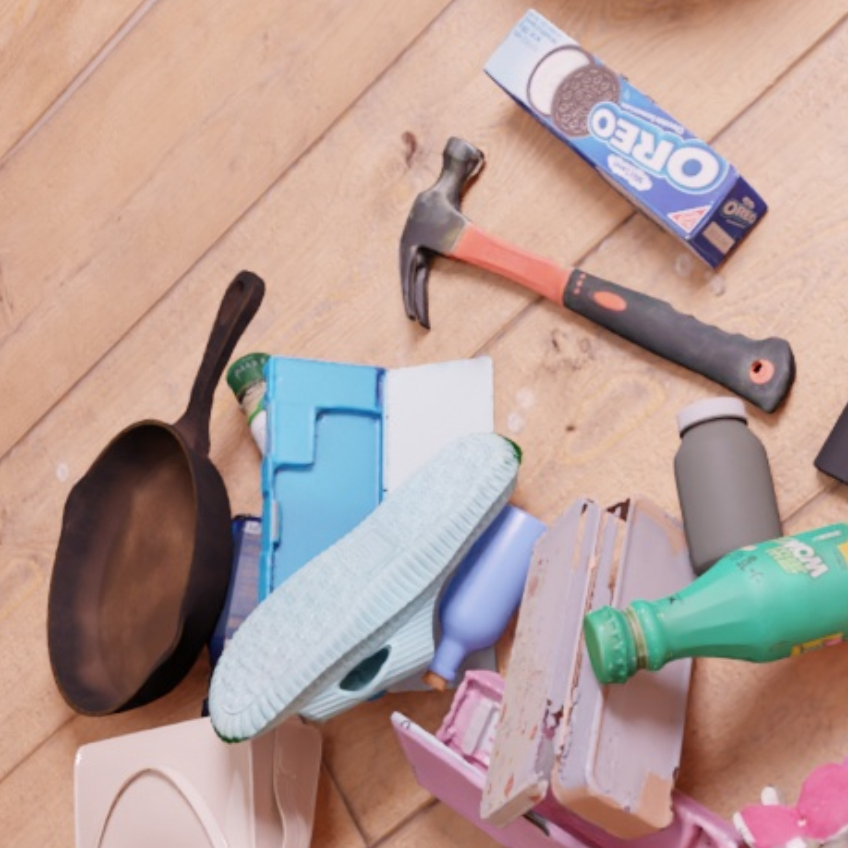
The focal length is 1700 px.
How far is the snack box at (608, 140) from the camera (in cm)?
114.6
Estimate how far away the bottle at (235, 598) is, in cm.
124.8
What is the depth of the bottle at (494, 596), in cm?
113.7
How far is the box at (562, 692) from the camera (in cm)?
103.4
